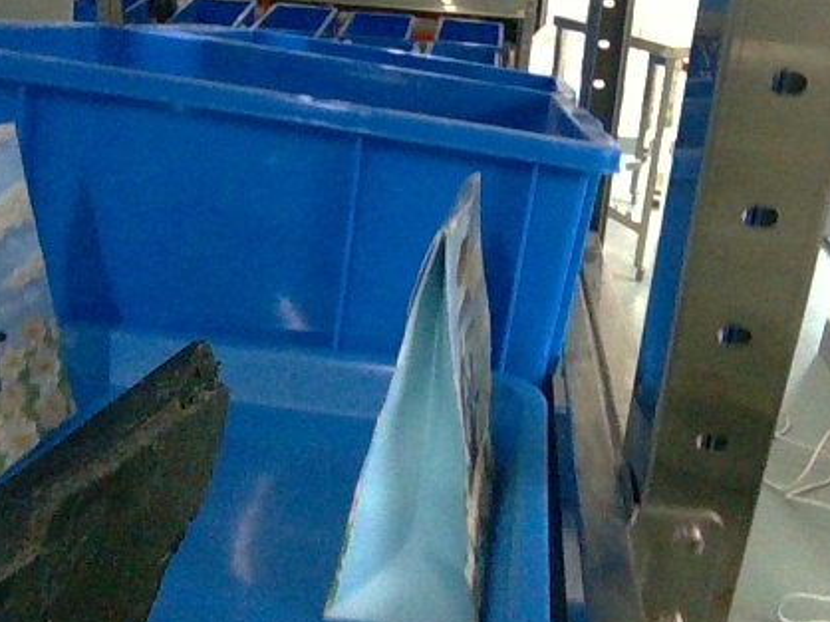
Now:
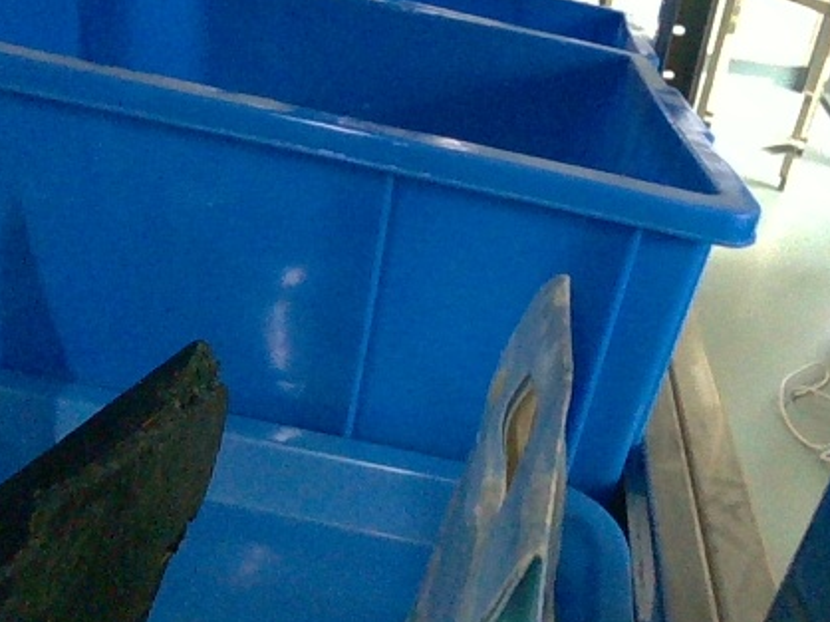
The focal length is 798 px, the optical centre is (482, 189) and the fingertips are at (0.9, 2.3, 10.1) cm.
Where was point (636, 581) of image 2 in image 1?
[554, 429]
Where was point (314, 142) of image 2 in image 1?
[304, 114]
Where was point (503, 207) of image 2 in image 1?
[441, 157]
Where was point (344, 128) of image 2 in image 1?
[325, 105]
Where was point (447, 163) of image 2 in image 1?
[400, 125]
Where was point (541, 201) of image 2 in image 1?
[467, 149]
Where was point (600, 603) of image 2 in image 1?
[524, 439]
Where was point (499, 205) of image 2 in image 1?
[438, 156]
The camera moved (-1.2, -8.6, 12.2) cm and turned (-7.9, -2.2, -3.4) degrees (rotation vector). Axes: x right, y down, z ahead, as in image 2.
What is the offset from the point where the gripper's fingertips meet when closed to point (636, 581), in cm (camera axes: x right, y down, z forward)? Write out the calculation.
Same point in image 1: (554, 429)
Lens distortion: small
Corrected for the turn = (554, 429) rotated by (7.9, 2.2, 3.4) degrees = (572, 318)
Shift in y = 318 − 581 = -263 px
Pixels from centre = 318 − 189 = 129 px
Depth = (focal length × move down − pixels from centre × move ahead) ÷ shift = (798 × (-8.6) − 129 × 12.2) ÷ (-263) = (-6862.8 − 1573.8) ÷ (-263) = -8436.6 ÷ (-263) = 32.1 cm
Right of the camera = (x − centre x) × depth ÷ focal length = (636 − 482) × 32.1 ÷ 798 = 6.2 cm
Down from the camera = (y − centre y) × depth ÷ focal length = (581 − 189) × 32.1 ÷ 798 = 15.8 cm
From the fingertips = (right, down, depth) − fingertips = (6.2, 15.8, 32.1) − (0.9, 2.3, 10.1) = (5.3, 13.5, 22.0) cm
Is that point where the fingertips would close? no
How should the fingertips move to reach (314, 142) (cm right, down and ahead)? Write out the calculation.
Same point in image 1: (304, 114)
Lens distortion: small
Corrected for the turn = (304, 114) rotated by (7.9, 2.2, 3.4) degrees = (340, -8)
Shift in y = -8 − 142 = -150 px
Pixels from centre = -8 − 189 = -197 px
Depth = (focal length × move down − pixels from centre × move ahead) ÷ shift = (798 × (-8.6) − (-197) × 12.2) ÷ (-150) = (-6862.8 − (-2403.4)) ÷ (-150) = -4459.4 ÷ (-150) = 29.7 cm
Right of the camera = (x − centre x) × depth ÷ focal length = (314 − 482) × 29.7 ÷ 798 = -6.3 cm
Down from the camera = (y − centre y) × depth ÷ focal length = (142 − 189) × 29.7 ÷ 798 = -1.7 cm
From the fingertips = (right, down, depth) − fingertips = (-6.3, -1.7, 29.7) − (0.9, 2.3, 10.1) = (-7.2, -4.0, 19.6) cm
Is that point where the fingertips would close? no
